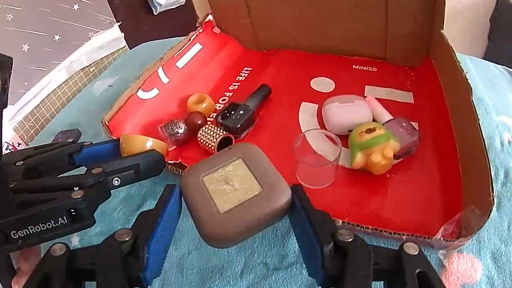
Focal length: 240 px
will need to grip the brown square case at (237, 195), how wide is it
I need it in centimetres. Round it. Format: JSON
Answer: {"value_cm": 5}
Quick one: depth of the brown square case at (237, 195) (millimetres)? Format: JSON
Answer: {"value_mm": 107}
